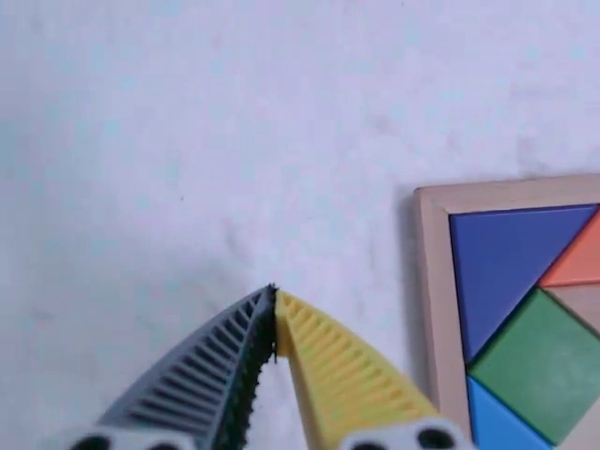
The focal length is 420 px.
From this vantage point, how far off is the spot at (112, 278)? Around 15.2 cm.
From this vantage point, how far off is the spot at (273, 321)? Around 12.2 cm.
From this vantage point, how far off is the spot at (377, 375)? Around 9.2 cm.
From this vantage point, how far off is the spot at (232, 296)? Around 15.0 cm.
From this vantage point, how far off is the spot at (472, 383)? Around 13.6 cm.
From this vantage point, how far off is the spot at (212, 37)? Around 15.7 cm.
